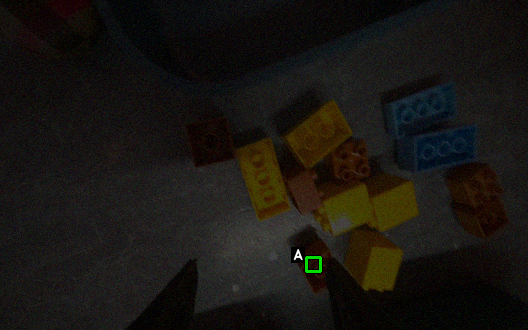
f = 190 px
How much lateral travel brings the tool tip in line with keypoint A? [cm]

4.9 cm to the right.

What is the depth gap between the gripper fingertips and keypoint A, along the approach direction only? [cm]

5.3 cm.

